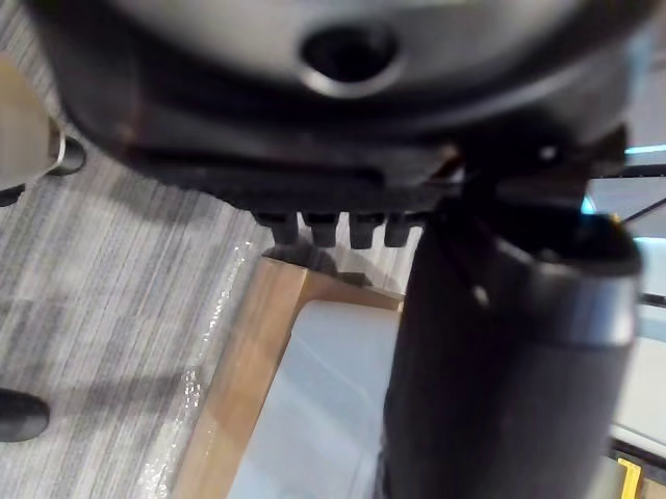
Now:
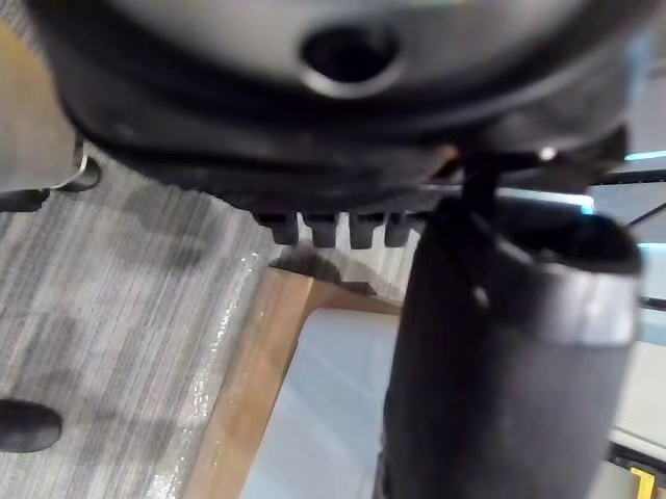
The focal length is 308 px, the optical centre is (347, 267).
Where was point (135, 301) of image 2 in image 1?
[124, 290]
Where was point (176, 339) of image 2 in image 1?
[166, 329]
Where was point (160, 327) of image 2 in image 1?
[150, 317]
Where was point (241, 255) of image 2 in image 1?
[234, 243]
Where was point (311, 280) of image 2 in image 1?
[306, 271]
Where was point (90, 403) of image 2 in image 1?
[78, 393]
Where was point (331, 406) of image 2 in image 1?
[323, 401]
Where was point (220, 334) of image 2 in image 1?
[212, 323]
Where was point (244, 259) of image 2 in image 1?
[237, 248]
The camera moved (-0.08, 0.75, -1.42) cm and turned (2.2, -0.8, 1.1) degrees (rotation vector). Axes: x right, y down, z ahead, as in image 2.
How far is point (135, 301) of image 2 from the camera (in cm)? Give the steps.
Same point in image 1: (124, 290)
Lens distortion: small
With the camera's turn undone = (124, 290) rotated by (-2.2, 0.8, -1.1) degrees = (130, 306)
Disparity in x = 130 - 135 = -5 px, too small to triangulate
Depth by eye ≈ 58.5 cm
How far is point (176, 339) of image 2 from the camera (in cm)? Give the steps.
Same point in image 1: (166, 329)
Lens distortion: small
With the camera's turn undone = (166, 329) rotated by (-2.2, 0.8, -1.1) degrees = (172, 344)
Disparity in y = 344 - 339 = 5 px, too small to triangulate
Depth by eye ≈ 64.1 cm
